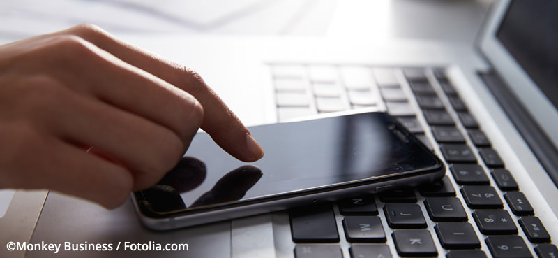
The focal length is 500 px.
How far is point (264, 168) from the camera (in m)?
0.223
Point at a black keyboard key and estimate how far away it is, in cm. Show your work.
Location: (457, 235)
Edge pixels: (434, 228), (480, 241)
Size in pixels = √((480 - 434)² + (241 - 228)²) = 48 px
Real size ≈ 1.9 cm
Distance from the camera = focal length · real size / size in pixels = 500 · 1.9 / 48 = 19.8 cm
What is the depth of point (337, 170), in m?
0.224
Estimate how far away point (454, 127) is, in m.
0.263
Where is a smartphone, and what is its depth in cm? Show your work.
Location: (289, 170)
Edge pixels: (134, 200), (423, 145)
Size in pixels = √((423 - 134)² + (200 - 145)²) = 294 px
Real size ≈ 13.0 cm
Distance from the camera = focal length · real size / size in pixels = 500 · 13.0 / 294 = 22.1 cm
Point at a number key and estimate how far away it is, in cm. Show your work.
Location: (494, 222)
Edge pixels: (473, 216), (517, 228)
Size in pixels = √((517 - 473)² + (228 - 216)²) = 46 px
Real size ≈ 1.9 cm
Distance from the camera = focal length · real size / size in pixels = 500 · 1.9 / 46 = 20.7 cm
